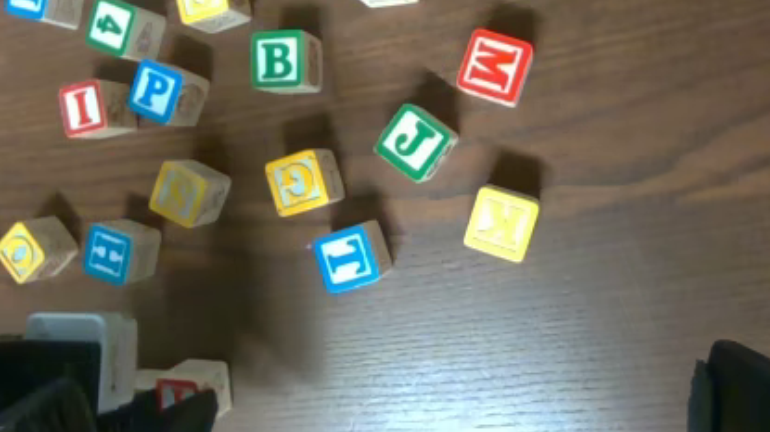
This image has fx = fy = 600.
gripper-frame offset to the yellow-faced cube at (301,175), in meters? left 0.04 m / down 0.05 m / forward 0.22 m
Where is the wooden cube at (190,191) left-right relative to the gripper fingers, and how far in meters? left 0.11 m
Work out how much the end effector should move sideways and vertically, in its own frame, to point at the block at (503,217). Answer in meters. right 0.06 m / down 0.06 m
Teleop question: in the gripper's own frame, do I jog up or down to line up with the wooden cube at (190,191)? down
